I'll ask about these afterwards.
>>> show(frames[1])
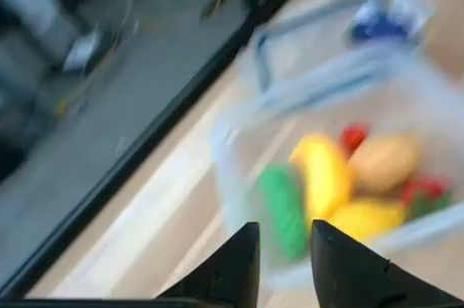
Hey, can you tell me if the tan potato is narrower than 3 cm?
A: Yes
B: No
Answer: B
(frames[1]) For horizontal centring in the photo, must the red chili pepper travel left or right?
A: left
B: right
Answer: A
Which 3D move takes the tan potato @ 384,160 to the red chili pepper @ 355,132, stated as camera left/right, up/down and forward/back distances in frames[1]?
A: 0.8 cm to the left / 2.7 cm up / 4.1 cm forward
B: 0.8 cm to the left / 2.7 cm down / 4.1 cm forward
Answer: A
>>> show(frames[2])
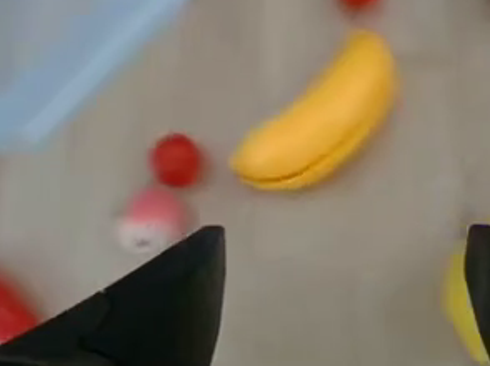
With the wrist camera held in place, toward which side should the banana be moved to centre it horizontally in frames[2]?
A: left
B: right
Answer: A
